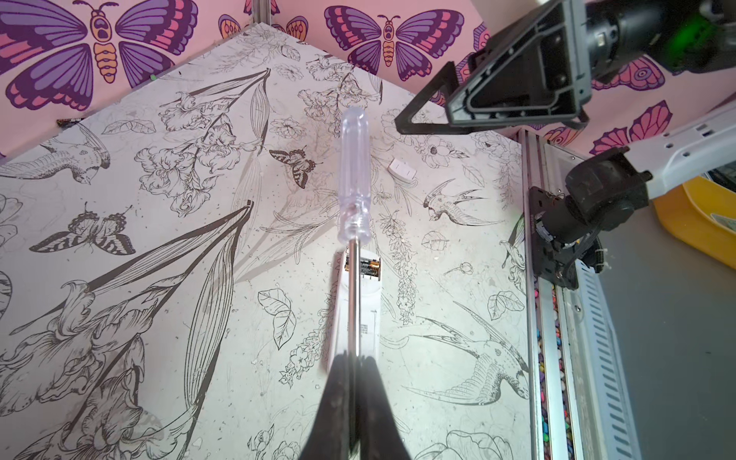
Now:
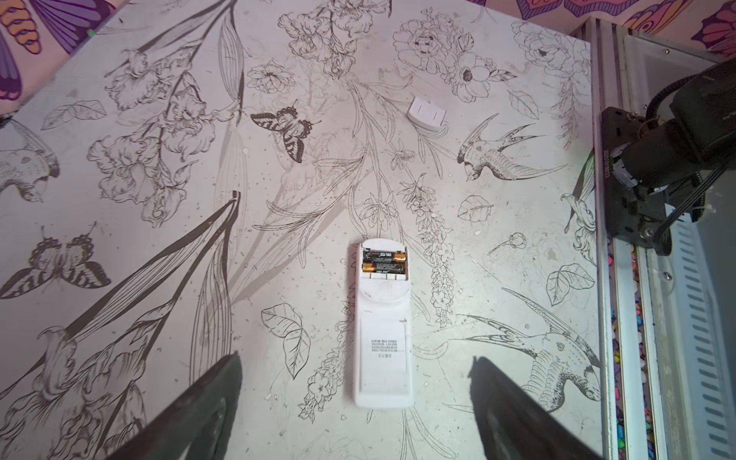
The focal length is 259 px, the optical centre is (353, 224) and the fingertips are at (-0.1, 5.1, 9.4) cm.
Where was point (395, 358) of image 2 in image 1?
[365, 338]
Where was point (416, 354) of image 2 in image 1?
[382, 343]
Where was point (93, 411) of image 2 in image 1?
[98, 354]
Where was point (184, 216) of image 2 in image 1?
[206, 212]
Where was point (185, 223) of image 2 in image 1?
[205, 217]
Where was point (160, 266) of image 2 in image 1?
[179, 246]
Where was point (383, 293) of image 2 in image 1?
[360, 287]
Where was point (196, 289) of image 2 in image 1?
[206, 268]
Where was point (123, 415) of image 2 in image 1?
[124, 361]
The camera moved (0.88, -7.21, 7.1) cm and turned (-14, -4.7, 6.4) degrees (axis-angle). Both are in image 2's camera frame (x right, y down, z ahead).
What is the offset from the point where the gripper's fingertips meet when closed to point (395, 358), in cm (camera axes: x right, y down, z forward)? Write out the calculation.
In image 1: (365, 338)
Lens distortion: small
With the camera's turn undone = (365, 338) rotated by (14, 4.7, -6.4) degrees = (393, 266)
Parallax in y = 266 - 358 = -92 px
Pixels from centre = 266 - 224 = 42 px
Depth = (focal length * move down - pixels from centre * move ahead) / parallax = (259 * (-7.21) - 42 * 7.1) / (-92) = (-1867.39 - 298.2) / (-92) = -2165.59 / (-92) = 23.5 cm
Right of the camera ≈ 3.8 cm
Down from the camera ≈ 11.4 cm
Offset = (right, down, depth) - fingertips = (3.8, 11.4, 23.5) - (-0.1, 5.1, 9.4) = (3.9, 6.3, 14.1) cm
If I closed now, would that point be between the fingertips? no
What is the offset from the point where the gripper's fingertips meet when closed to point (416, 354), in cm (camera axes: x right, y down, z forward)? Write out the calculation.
In image 1: (382, 343)
Lens distortion: small
With the camera's turn undone = (382, 343) rotated by (14, 4.7, -6.4) degrees = (410, 269)
Parallax in y = 269 - 354 = -85 px
Pixels from centre = 269 - 224 = 45 px
Depth = (focal length * move down - pixels from centre * move ahead) / parallax = (259 * (-7.21) - 45 * 7.1) / (-85) = (-1867.39 - 319.5) / (-85) = -2186.89 / (-85) = 25.7 cm
Right of the camera ≈ 6.3 cm
Down from the camera ≈ 12.1 cm
Offset = (right, down, depth) - fingertips = (6.3, 12.1, 25.7) - (-0.1, 5.1, 9.4) = (6.4, 7.0, 16.3) cm
If I closed now, would that point be between the fingertips? no
